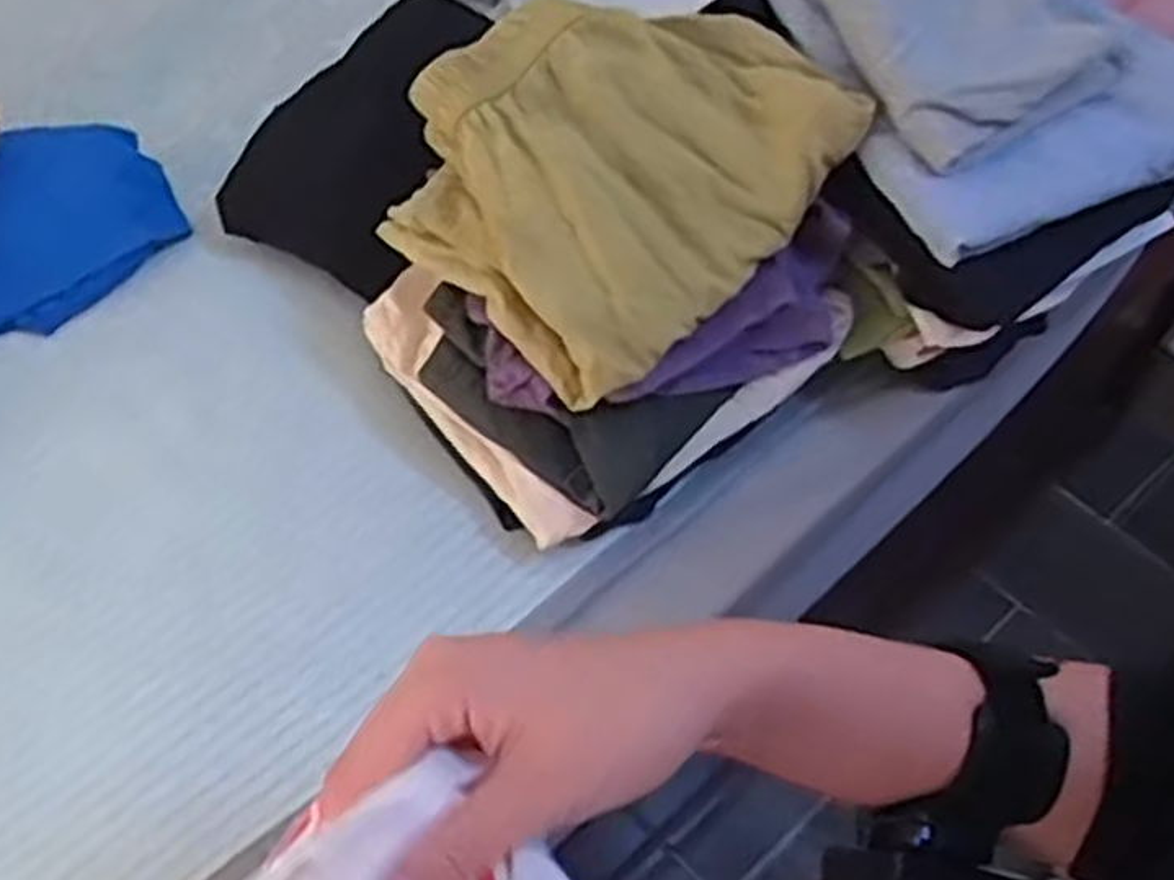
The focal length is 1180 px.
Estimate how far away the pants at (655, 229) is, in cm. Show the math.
Edge pixels: (777, 33), (501, 335)
Real span ≈ 20.0 cm
Apparent span = √((777 − 501)² + (335 − 33)²) = 409 px
Distance from the camera = focal length × real span / apparent span = 1180 × 20.0 / 409 = 57.7 cm
